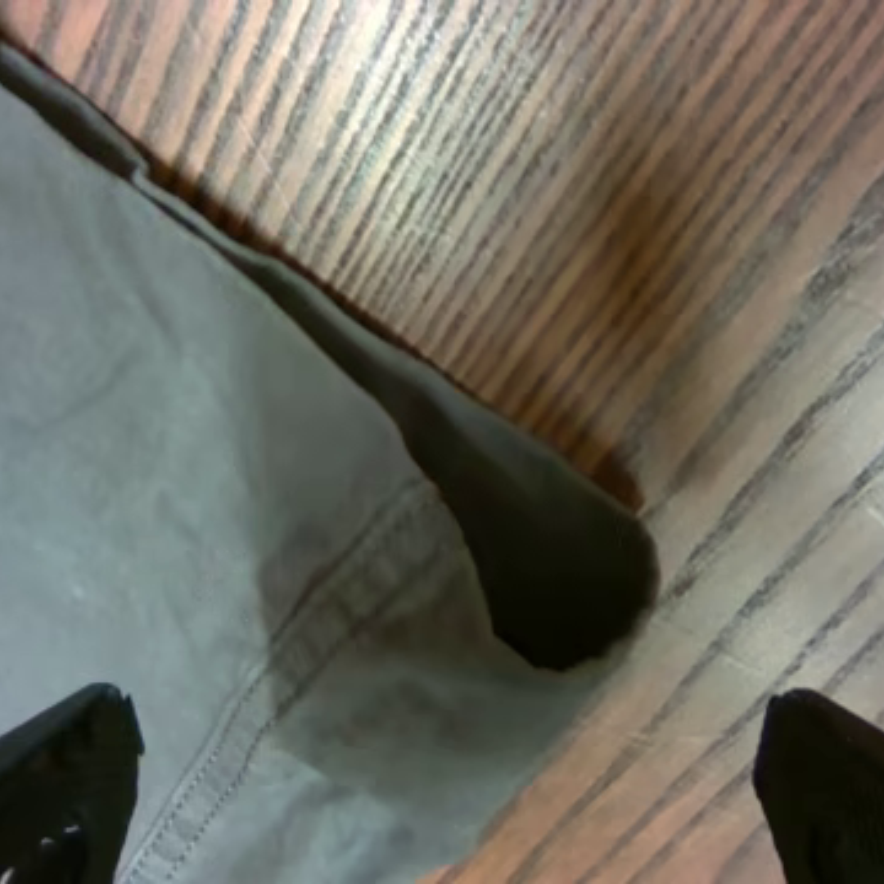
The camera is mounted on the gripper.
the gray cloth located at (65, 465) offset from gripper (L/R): 2.6 inches to the left
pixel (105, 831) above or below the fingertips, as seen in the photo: below
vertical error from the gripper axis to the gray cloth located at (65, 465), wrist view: 0.4 inches up
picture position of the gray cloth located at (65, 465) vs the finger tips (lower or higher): higher
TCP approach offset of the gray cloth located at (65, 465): 2.0 inches
